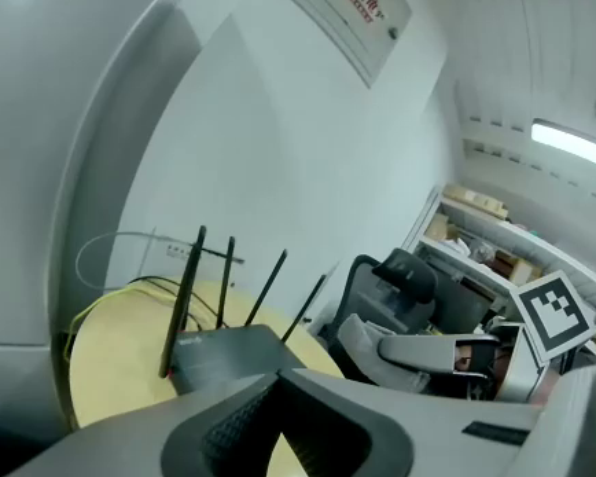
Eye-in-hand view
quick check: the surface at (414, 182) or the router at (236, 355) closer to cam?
The router at (236, 355) is closer.

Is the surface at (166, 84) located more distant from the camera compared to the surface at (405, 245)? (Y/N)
N.

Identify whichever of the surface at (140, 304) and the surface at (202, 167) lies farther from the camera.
My answer is the surface at (202, 167).

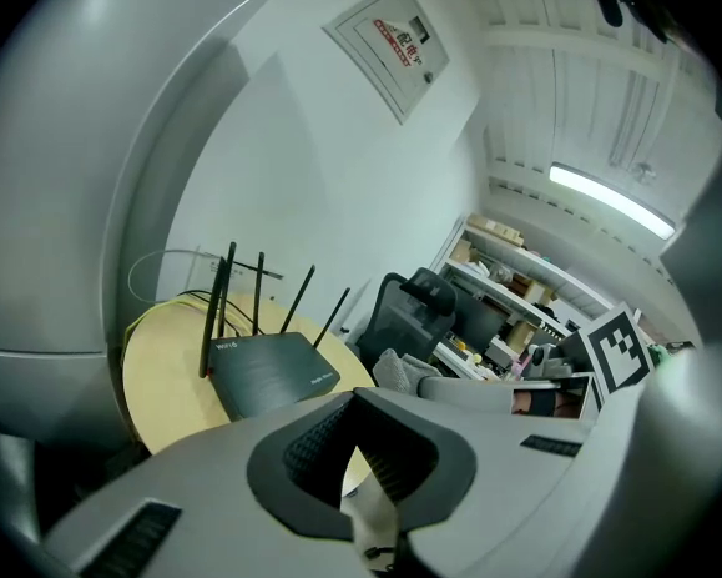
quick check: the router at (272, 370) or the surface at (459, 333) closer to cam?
The router at (272, 370) is closer.

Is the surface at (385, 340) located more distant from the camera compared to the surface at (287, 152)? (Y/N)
Y.

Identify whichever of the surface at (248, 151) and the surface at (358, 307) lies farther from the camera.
My answer is the surface at (358, 307).

